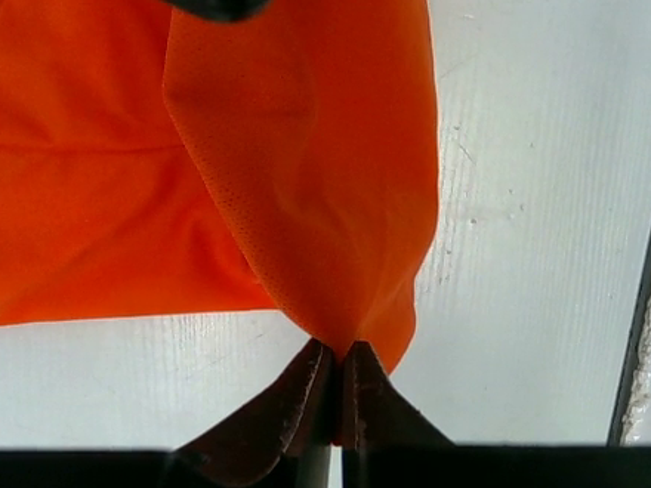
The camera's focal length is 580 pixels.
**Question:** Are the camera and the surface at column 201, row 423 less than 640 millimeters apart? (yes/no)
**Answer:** Yes.

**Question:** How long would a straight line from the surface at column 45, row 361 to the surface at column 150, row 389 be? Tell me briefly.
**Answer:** Straight line: 52 millimeters.

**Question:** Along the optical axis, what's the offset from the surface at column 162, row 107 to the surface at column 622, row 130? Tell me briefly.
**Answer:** Roughly 47 millimeters farther from the camera.

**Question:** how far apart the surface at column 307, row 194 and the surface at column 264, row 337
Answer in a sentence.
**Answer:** It's about 170 millimeters.

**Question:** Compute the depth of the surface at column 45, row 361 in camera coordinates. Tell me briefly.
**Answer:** Estimated at 293 millimeters.

